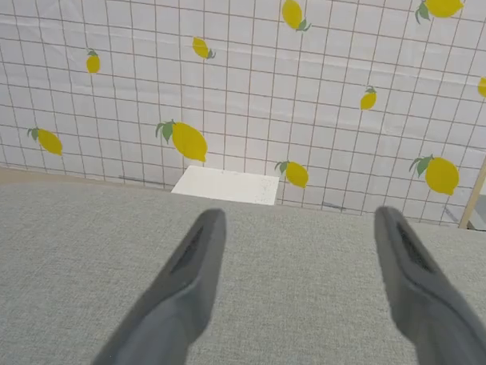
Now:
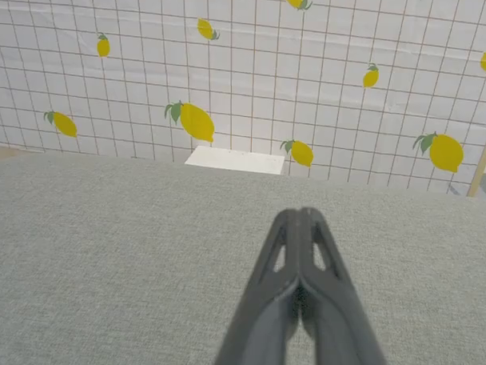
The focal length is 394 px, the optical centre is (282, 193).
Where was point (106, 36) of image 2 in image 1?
[97, 52]
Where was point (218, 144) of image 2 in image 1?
[211, 164]
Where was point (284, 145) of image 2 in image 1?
[279, 166]
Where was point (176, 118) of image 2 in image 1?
[167, 136]
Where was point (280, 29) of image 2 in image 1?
[278, 49]
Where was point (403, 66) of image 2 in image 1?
[401, 89]
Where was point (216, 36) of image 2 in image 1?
[211, 55]
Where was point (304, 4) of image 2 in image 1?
[302, 25]
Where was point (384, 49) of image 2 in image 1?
[383, 72]
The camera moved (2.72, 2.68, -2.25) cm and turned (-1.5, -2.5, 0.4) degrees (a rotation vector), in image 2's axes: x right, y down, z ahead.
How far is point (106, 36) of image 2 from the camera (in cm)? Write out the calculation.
Match in image 1: (97, 52)
Lens distortion: small
Corrected for the turn = (97, 52) rotated by (1.5, 2.5, -0.4) degrees = (115, 44)
Shift in x = 115 − 106 = 9 px, too small to triangulate
Depth ≈ 85.2 cm
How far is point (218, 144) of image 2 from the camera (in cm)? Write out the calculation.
Match in image 1: (211, 164)
Lens distortion: small
Corrected for the turn = (211, 164) rotated by (1.5, 2.5, -0.4) degrees = (228, 154)
Shift in x = 228 − 218 = 10 px
Pixels from centre = 228 − 282 = -54 px
Depth = (focal length × move right − pixels from centre × move ahead) ÷ shift = (394 × 2.72 − (-54) × (-2.25)) ÷ 10 = (1071.68 − 121.5) ÷ 10 = 950.18 ÷ 10 = 95.0 cm
